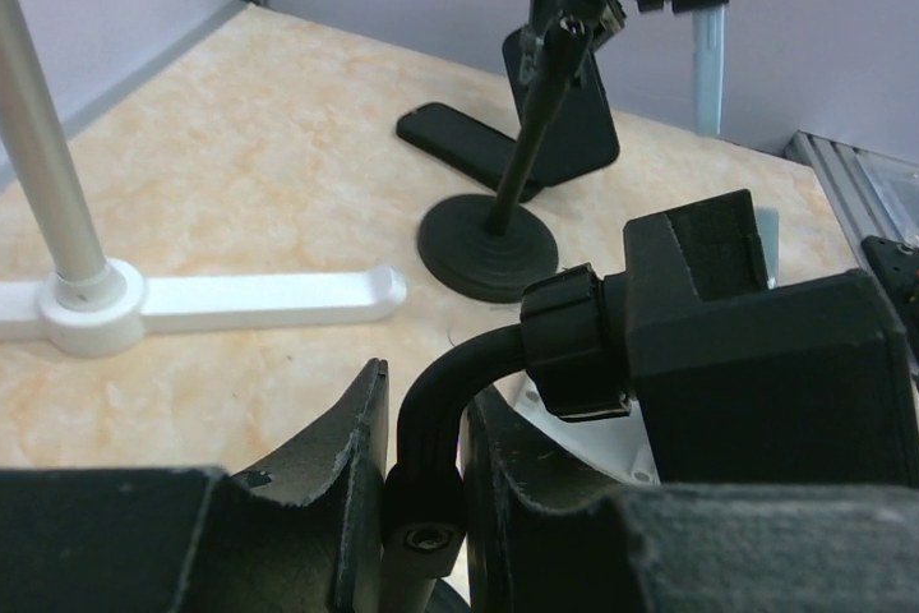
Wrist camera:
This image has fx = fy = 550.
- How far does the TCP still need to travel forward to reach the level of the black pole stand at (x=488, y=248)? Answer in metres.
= 0.22
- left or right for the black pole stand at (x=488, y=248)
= right
